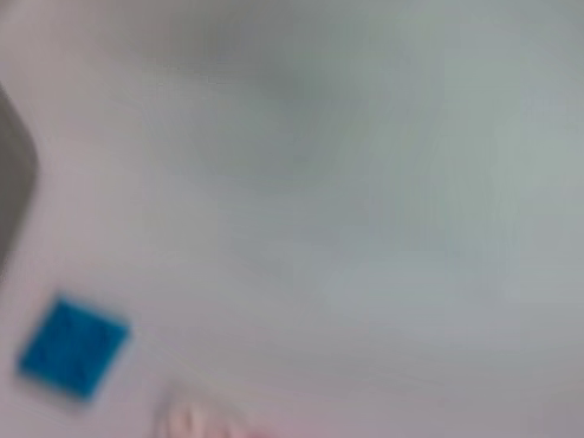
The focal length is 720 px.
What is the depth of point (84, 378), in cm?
27.1
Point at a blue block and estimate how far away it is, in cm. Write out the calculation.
Location: (72, 348)
Edge pixels: (33, 330), (110, 368)
Apparent size = sqrt((110 - 33)^2 + (368 - 330)^2) = 86 px
True size ≈ 3.5 cm
Distance from the camera = focal length * true size / apparent size = 720 * 3.5 / 86 = 29.3 cm
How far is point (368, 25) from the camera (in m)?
0.362
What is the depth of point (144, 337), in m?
0.287
